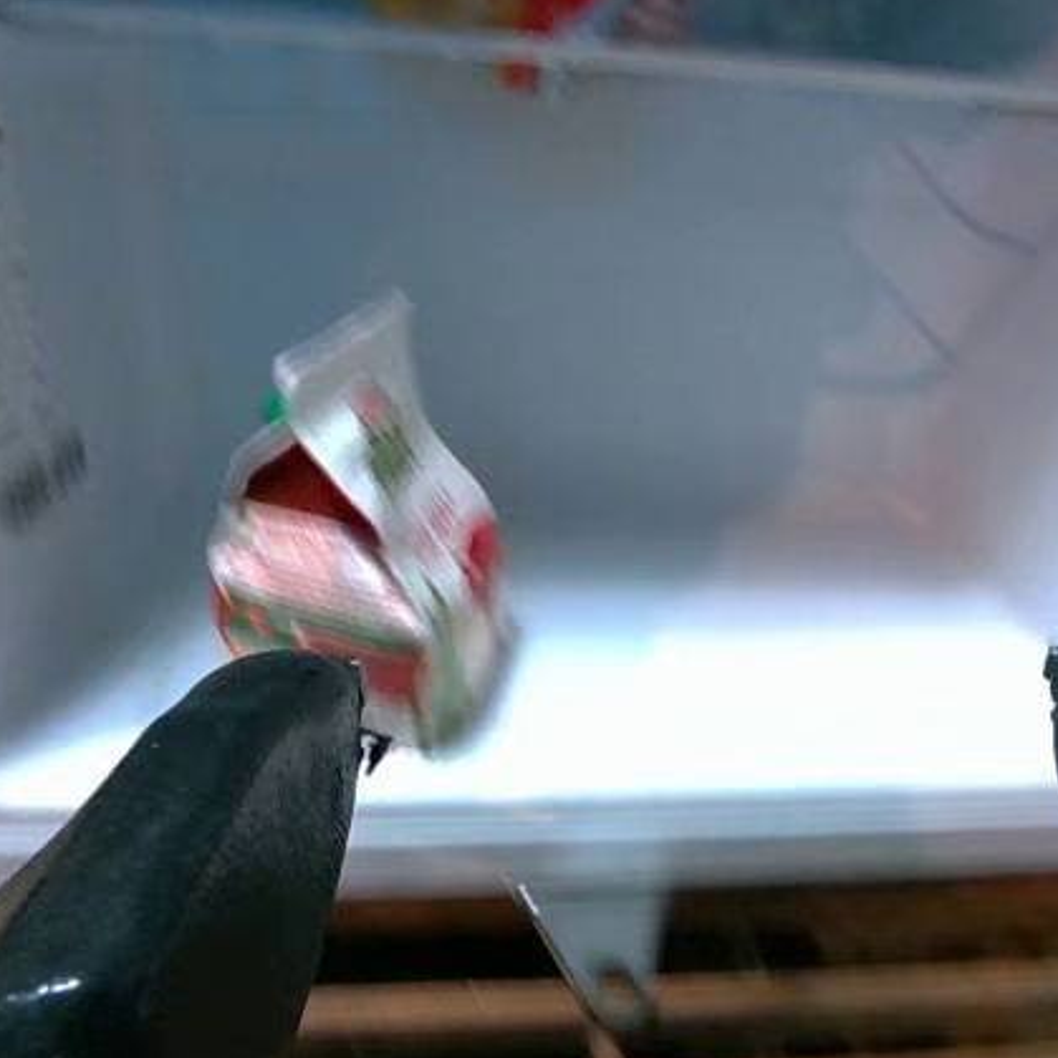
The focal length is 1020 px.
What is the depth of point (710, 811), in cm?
27.9
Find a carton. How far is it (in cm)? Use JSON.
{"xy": [359, 561], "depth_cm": 25.1}
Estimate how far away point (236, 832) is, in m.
0.067
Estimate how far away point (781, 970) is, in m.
0.281
